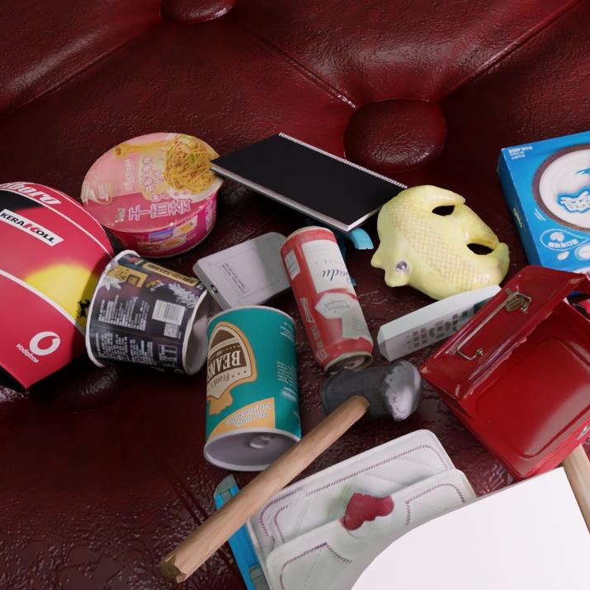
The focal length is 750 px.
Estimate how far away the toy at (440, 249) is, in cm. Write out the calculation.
Edges: (371, 260), (509, 259)
Physical size across the view ≈ 16.2 cm
Size in pixels = √((509 - 371)² + (260 - 259)²) = 138 px
Depth = focal length · physical size / size in pixels = 750 · 16.2 / 138 = 88.0 cm
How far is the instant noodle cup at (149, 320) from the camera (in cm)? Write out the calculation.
Edges: (87, 312), (214, 312)
Physical size across the view ≈ 14.3 cm
Size in pixels = 214 - 87 = 127 px
Depth = focal length · physical size / size in pixels = 750 · 14.3 / 127 = 84.4 cm
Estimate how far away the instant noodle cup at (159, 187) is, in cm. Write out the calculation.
Edges: (81, 188), (220, 187)
Physical size across the view ≈ 18.1 cm
Size in pixels = √((220 - 81)² + (188 - 187)²) = 139 px
Depth = focal length · physical size / size in pixels = 750 · 18.1 / 139 = 97.7 cm
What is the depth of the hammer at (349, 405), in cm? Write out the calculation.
Edges: (162, 561), (419, 372)
Physical size across the view ≈ 28.6 cm
Size in pixels = √((419 - 162)² + (561 - 372)²) = 319 px
Depth = focal length · physical size / size in pixels = 750 · 28.6 / 319 = 67.2 cm
